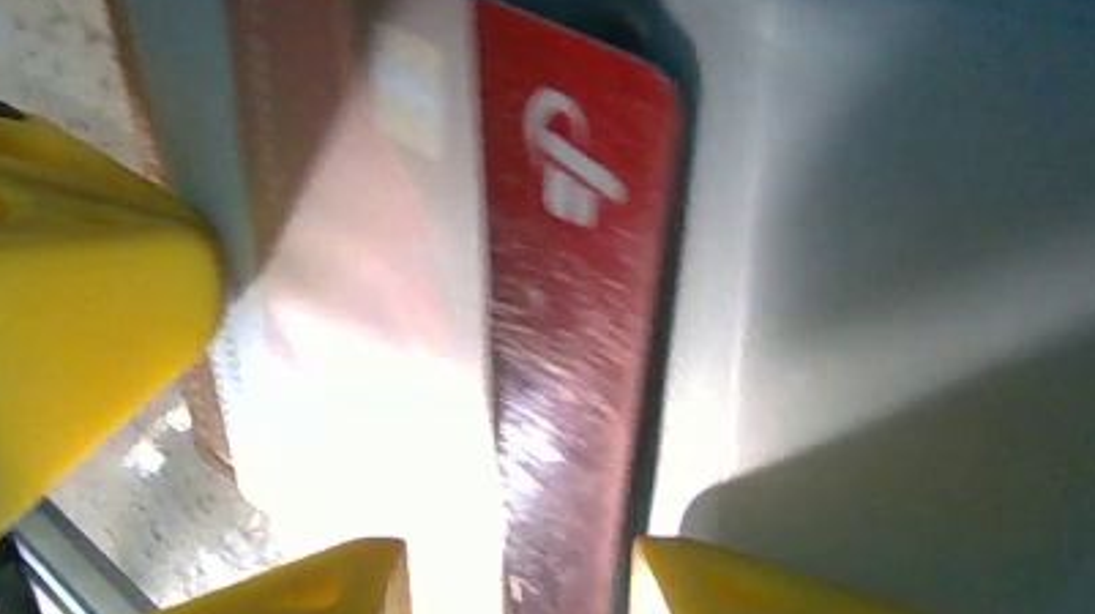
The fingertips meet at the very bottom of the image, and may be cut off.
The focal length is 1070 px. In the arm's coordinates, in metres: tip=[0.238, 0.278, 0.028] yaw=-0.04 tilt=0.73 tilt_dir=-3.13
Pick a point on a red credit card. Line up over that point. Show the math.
Red credit card: at (569, 320)
Spot straight below the gripper: (617, 501)
Error right in the picture ≈ -0.006 m
Error up in the picture ≈ 0.020 m
Picture right, in the arm's axes = (cos(yaw), sin(yaw)) = (cos(-0.04), sin(-0.04)) = (0.999, -0.040)
Picture up, in the arm's axes = (-sin(yaw), cos(yaw)) = (0.040, 0.999)
Move = error right × picture right + error up × picture up = -0.006 × (0.999, -0.040) + 0.020 × (0.040, 0.999) = (-0.005, 0.020) m
Target = tip + move = (0.238, 0.278) + (-0.005, 0.020) = (0.233, 0.298) m
Length of the move = √((-0.005)² + 0.020²) = 0.021 m
Lined up before the move (within 0.02 m)? 0.021 ≥ 0.02, so no
